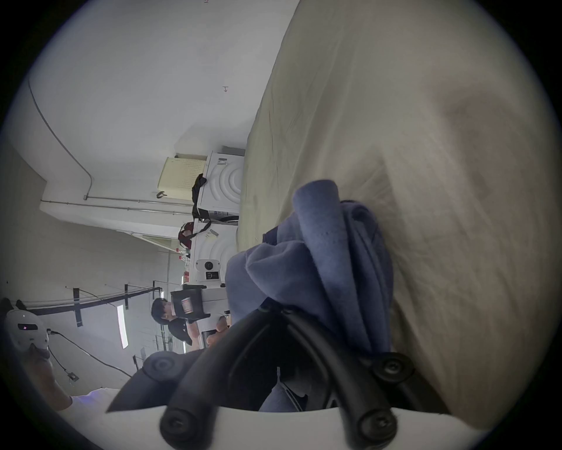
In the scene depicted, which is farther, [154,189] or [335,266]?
[154,189]

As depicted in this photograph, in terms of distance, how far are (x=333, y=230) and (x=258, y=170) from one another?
433 mm

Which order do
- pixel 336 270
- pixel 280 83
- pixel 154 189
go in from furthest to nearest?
pixel 154 189 → pixel 280 83 → pixel 336 270

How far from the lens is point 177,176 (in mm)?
1342

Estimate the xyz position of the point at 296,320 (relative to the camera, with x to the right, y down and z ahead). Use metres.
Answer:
(0.007, 0.047, 0.073)

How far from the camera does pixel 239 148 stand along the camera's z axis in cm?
145.7

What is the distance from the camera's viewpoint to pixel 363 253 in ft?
0.225

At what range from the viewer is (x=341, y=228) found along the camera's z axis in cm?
7.0

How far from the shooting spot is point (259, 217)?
0.372 metres

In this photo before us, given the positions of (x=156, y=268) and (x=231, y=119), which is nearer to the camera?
(x=231, y=119)

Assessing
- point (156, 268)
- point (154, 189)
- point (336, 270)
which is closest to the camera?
point (336, 270)

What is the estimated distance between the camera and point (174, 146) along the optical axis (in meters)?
1.310

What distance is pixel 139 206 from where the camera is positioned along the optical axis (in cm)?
168.8

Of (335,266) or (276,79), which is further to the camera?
(276,79)

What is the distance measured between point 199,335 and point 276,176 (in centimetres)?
31.1

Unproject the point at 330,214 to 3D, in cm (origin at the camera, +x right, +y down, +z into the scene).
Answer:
(2.2, -0.5, 7.1)

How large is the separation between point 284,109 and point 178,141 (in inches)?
60.37

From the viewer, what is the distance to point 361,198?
0.091 m

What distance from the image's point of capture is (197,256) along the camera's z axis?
3.446 feet

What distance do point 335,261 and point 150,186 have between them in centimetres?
257.4

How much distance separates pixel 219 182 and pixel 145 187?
1.504m

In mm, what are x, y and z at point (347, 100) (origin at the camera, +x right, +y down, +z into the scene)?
(50, -94, 96)

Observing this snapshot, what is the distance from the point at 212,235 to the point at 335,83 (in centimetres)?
116.1
